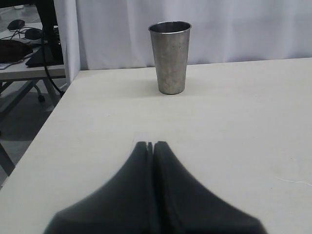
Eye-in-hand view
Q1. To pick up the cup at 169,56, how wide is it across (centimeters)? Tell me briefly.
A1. 7.4 cm, roughly.

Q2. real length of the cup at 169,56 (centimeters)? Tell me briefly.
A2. It measures roughly 16.6 cm.

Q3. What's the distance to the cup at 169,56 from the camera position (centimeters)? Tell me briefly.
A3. The depth is 49.7 cm.

